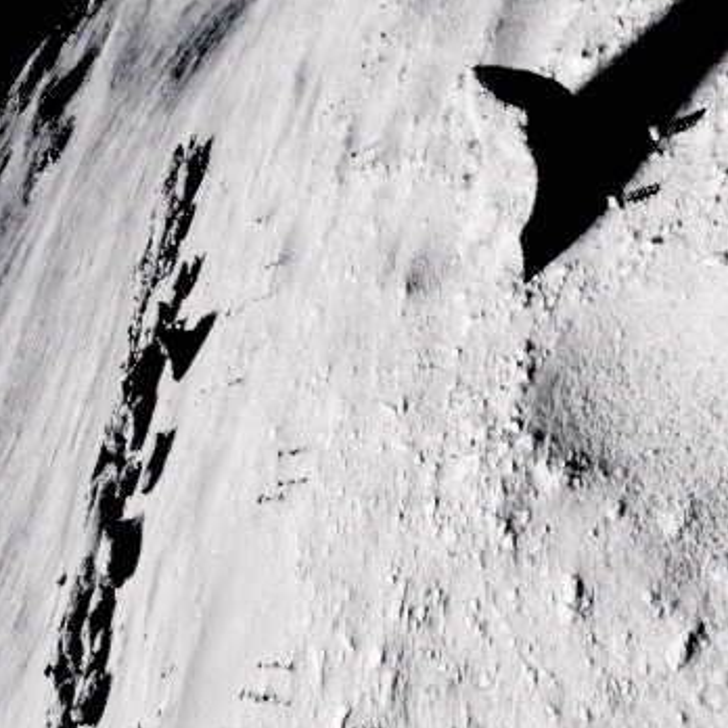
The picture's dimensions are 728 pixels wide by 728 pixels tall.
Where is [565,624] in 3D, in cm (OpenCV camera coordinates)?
(49, 65, 185)

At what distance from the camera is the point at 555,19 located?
300 cm

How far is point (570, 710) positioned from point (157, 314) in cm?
1057

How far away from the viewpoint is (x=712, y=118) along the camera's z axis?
79.6 inches

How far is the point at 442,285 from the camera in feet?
10.0

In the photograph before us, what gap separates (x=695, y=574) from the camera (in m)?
1.61

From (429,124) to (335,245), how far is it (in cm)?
111

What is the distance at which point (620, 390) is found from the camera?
1966 millimetres

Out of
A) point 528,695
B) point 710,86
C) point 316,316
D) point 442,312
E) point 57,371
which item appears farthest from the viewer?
point 57,371

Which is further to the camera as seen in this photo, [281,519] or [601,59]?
[281,519]

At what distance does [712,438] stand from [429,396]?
1252 mm

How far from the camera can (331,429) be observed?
11.8 ft

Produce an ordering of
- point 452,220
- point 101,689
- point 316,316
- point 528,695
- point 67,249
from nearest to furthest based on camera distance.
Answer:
1. point 528,695
2. point 452,220
3. point 316,316
4. point 101,689
5. point 67,249

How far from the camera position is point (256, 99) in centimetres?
1154

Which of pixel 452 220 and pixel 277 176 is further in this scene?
pixel 277 176

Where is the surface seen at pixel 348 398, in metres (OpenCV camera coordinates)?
(-0.11, 0.17, 3.54)

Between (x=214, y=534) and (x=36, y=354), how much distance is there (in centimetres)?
3933

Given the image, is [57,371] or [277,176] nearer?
[277,176]

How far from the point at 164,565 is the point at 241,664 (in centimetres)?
259

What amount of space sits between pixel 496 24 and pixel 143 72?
3202 inches

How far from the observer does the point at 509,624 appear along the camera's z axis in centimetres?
202

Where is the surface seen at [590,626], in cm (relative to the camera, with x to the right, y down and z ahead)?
(53, 63, 179)

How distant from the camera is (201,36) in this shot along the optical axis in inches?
1932
